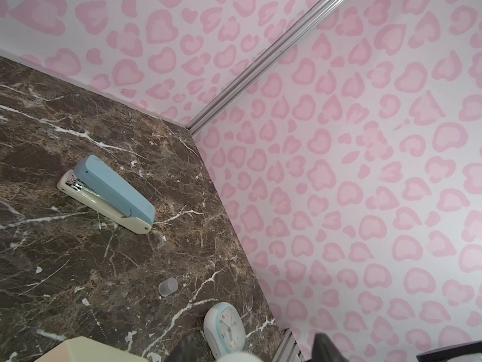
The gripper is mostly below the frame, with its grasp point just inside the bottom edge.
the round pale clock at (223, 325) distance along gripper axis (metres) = 0.27
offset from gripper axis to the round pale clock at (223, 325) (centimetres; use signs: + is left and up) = [6, -31]
